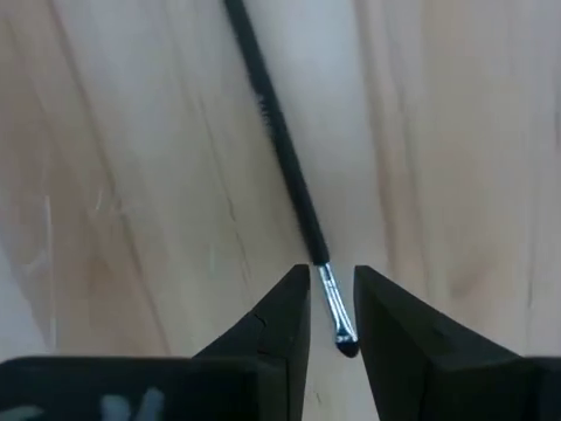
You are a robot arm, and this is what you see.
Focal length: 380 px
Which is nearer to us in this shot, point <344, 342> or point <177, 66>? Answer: Point <177, 66>
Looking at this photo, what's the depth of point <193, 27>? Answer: Approx. 10.3 centimeters
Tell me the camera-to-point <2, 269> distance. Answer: Approx. 11.3 centimeters
